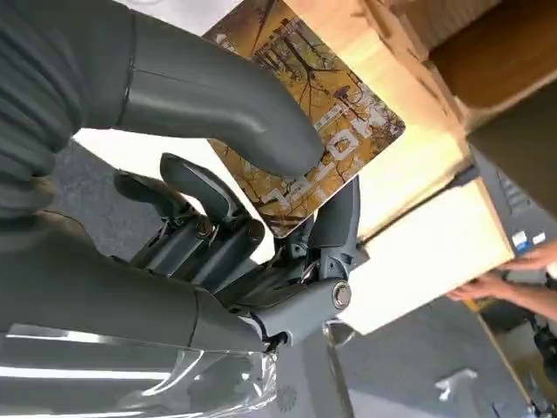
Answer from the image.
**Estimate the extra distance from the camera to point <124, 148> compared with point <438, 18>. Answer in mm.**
39

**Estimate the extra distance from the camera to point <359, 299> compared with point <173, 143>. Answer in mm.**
223

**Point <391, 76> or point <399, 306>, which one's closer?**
point <391, 76>

